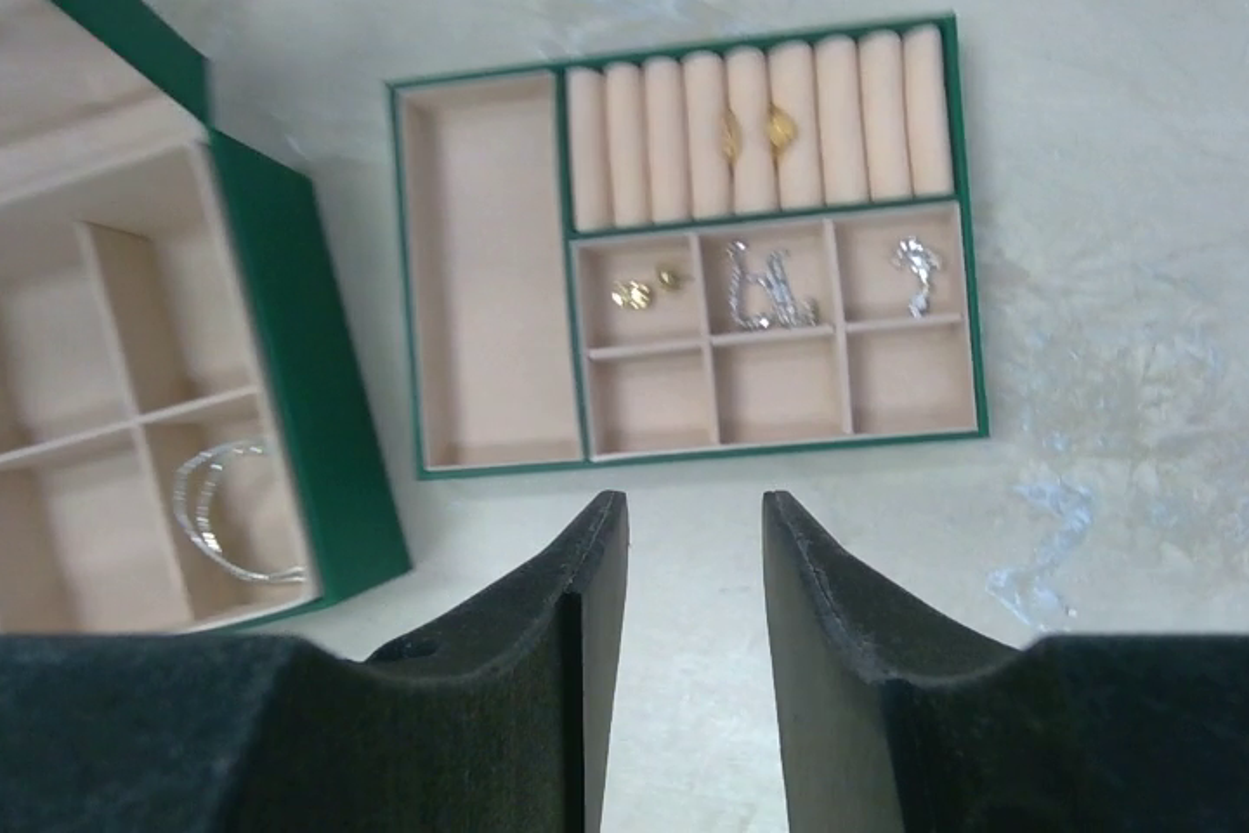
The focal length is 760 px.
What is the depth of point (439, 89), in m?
0.295
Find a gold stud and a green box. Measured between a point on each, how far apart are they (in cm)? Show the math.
Gold stud: pixel (628, 294), depth ≈ 29.8 cm
Green box: pixel (561, 382), depth ≈ 30.3 cm
Offset across the image ≈ 4.4 cm
Depth offset = 30.3 - 29.8 = 0.5 cm
Distance = √(offset across the image² + depth offset²) = √(4.4² + 0.5²) = 4.4 cm
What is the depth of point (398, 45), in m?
0.311
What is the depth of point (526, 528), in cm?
31.0
